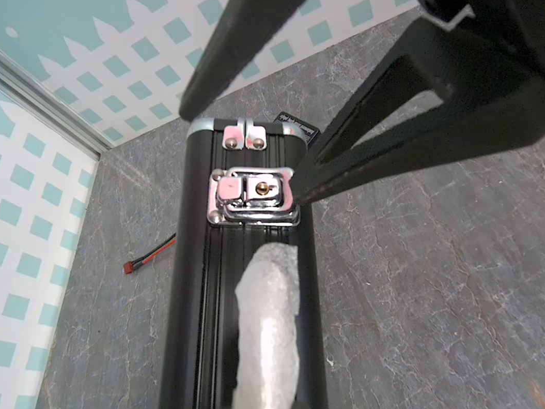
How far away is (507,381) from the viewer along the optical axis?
0.24 m

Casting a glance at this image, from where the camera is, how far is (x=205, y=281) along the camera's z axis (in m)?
0.13

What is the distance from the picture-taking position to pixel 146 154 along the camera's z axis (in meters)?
0.57

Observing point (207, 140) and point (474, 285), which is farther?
point (474, 285)

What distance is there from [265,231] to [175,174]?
39.6 cm

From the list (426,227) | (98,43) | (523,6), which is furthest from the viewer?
(98,43)

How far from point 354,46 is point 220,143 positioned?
1.191ft

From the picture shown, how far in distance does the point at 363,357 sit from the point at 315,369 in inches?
7.53

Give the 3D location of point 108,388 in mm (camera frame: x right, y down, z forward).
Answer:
(-193, 201, 387)

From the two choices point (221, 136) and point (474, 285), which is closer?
point (221, 136)

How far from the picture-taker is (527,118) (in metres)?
0.09

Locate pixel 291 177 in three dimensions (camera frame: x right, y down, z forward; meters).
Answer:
(0.008, -0.011, 0.155)

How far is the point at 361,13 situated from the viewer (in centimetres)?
50.5

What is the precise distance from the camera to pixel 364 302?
0.31m

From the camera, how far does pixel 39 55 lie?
1.747 ft

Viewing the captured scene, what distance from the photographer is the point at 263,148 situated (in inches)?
6.68

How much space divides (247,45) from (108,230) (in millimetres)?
506

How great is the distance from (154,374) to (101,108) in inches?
17.62

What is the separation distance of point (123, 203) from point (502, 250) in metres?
0.49

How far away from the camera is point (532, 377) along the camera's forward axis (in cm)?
23.5

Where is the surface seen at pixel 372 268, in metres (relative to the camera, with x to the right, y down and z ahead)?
(0.092, 0.056, 0.319)

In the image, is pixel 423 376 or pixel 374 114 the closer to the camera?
pixel 374 114

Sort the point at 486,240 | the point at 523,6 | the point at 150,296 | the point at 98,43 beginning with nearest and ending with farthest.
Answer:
the point at 523,6
the point at 486,240
the point at 150,296
the point at 98,43
